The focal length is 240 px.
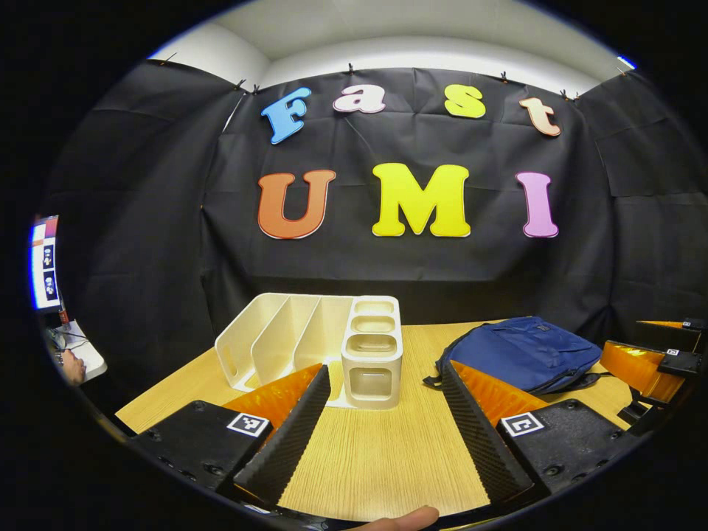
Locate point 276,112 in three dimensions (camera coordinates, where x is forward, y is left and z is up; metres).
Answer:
(0.834, 0.396, 0.793)

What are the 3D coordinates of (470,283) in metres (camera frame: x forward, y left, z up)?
(0.752, -0.404, -0.072)

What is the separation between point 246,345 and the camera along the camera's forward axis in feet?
1.574

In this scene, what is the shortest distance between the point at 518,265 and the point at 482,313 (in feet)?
0.801

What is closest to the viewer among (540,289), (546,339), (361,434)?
(361,434)

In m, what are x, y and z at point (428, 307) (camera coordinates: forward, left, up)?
(0.792, -0.262, -0.168)

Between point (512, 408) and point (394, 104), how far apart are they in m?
1.108

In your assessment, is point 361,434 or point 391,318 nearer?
point 361,434

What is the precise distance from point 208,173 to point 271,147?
1.055ft

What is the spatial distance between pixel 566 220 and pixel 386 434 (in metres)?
0.950

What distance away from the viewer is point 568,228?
59.8 centimetres

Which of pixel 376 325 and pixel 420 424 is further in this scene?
pixel 376 325

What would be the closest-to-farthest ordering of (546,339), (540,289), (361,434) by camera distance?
(361,434) → (546,339) → (540,289)

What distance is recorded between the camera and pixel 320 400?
114mm

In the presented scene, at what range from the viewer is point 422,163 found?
2.513ft

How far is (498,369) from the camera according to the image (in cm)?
34.5

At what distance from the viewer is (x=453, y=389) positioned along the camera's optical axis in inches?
4.27

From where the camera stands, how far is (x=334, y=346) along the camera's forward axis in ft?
1.809

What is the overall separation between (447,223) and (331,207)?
409 mm

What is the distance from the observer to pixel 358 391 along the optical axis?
0.364 meters

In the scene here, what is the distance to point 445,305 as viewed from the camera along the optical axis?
78.4 centimetres

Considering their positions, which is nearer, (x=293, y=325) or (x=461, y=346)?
(x=461, y=346)

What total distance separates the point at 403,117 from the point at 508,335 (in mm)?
954
